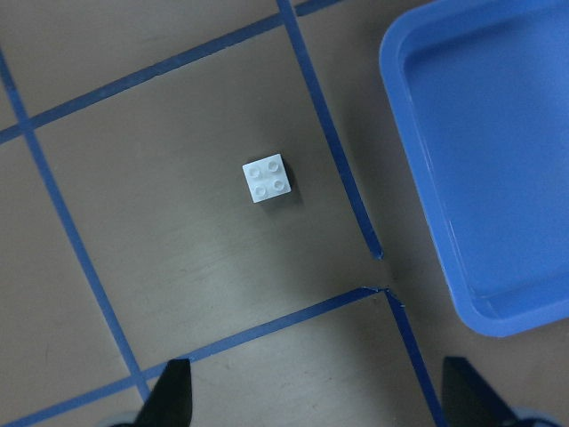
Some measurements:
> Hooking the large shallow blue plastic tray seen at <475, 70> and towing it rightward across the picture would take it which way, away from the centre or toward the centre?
Away from the centre.
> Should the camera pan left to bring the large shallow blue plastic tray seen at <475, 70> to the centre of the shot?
No.
